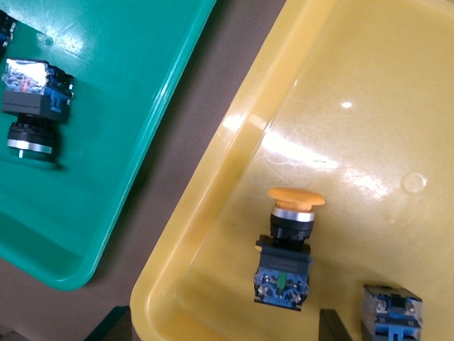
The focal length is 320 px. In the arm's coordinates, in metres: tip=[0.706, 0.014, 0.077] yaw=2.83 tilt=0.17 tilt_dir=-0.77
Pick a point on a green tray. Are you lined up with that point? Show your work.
Green tray: at (50, 219)
Where the gripper would land: (250, 274)
Offset right in the picture: about -0.171 m
Offset up in the picture: about 0.041 m
Picture right, in the arm's axes = (cos(yaw), sin(yaw)) = (cos(2.83), sin(2.83)) = (-0.952, 0.307)
Picture up, in the arm's axes = (-sin(yaw), cos(yaw)) = (-0.307, -0.952)
Move = offset right * picture right + offset up * picture up = -0.171 * (-0.952, 0.307) + 0.041 * (-0.307, -0.952) = (0.150, -0.092) m
Goal = tip + move = (0.706, 0.014) + (0.150, -0.092) = (0.856, -0.078) m
Distance to move = sqrt(0.150^2 + (-0.092)^2) = 0.176 m
Lined up (within 0.02 m)? 0.176 >= 0.02, so no
